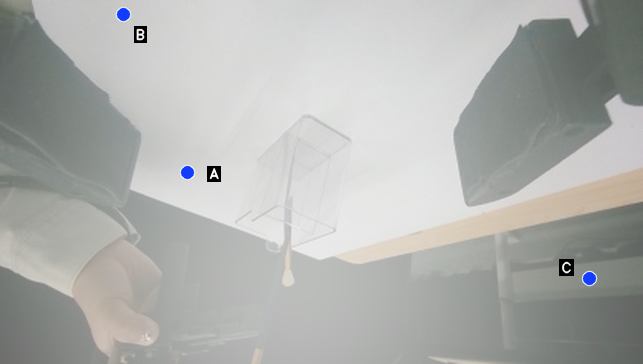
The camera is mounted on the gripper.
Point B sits 260 millimeters from the camera.
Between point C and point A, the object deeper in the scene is point C.
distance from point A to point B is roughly 258 millimeters
